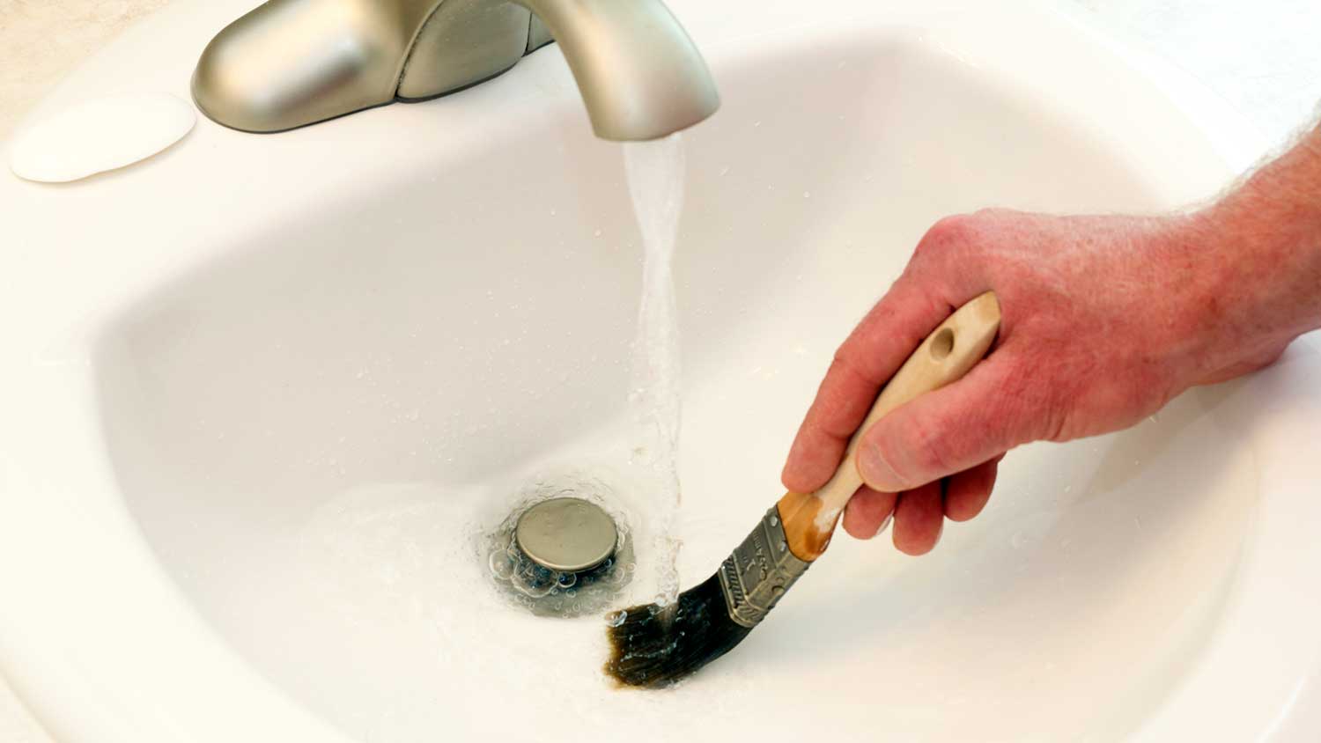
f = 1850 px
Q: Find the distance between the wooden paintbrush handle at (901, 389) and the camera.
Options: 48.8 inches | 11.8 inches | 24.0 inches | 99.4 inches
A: 24.0 inches
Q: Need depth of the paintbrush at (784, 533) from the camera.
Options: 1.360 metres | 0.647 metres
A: 0.647 metres
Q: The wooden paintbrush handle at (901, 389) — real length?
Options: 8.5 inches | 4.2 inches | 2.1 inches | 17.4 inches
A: 4.2 inches
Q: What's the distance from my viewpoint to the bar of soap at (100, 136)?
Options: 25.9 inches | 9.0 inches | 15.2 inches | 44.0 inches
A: 25.9 inches
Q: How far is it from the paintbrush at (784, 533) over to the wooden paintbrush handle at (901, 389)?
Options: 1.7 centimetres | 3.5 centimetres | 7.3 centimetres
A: 7.3 centimetres
